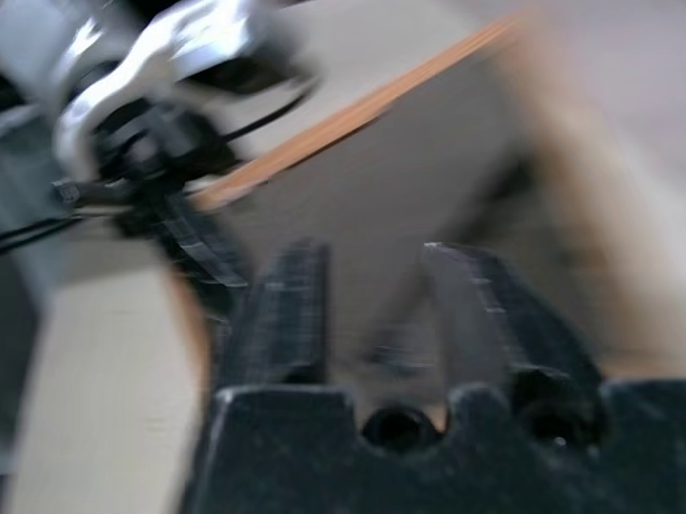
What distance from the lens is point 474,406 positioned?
0.213 ft

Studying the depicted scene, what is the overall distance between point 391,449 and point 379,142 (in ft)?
0.51

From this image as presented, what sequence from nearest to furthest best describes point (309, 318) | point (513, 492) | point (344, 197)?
1. point (513, 492)
2. point (309, 318)
3. point (344, 197)

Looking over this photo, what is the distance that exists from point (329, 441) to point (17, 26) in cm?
27.3

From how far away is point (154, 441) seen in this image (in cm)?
25.2

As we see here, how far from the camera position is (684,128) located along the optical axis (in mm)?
343

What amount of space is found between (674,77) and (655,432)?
424mm

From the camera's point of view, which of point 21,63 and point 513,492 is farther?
point 21,63

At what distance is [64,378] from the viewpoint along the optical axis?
0.29m

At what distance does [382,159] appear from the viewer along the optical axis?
0.20 meters

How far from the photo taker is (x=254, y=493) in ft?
0.18

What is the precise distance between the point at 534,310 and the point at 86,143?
0.21m

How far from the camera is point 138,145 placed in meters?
0.22

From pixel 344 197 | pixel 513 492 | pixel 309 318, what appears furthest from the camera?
pixel 344 197

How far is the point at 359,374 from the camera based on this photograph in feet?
0.62

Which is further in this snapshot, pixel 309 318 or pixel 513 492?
pixel 309 318

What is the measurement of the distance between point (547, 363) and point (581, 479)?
0.02 m

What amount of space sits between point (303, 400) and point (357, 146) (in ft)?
0.49

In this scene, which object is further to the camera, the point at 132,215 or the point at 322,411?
the point at 132,215

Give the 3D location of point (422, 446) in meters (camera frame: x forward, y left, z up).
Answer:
(0.063, -0.010, -0.023)

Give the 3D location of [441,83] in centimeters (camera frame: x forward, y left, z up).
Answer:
(20.2, -3.9, 6.9)

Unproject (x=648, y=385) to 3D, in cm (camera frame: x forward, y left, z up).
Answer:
(6.6, -4.0, -1.7)

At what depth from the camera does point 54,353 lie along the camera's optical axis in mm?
310
